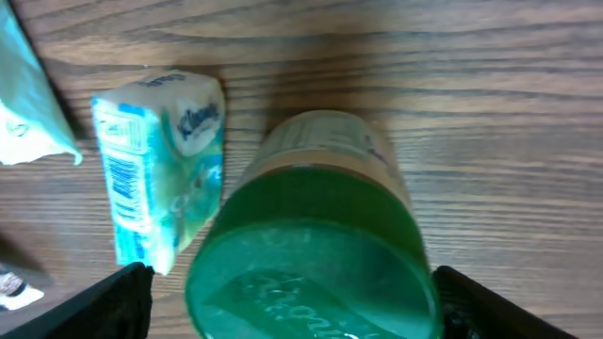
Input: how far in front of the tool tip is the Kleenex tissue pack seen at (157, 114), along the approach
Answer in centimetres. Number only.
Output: 2.2
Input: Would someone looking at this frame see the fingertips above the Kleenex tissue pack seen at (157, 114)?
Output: no
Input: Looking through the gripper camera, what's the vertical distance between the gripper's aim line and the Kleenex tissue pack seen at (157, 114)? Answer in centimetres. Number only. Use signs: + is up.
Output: 4.7
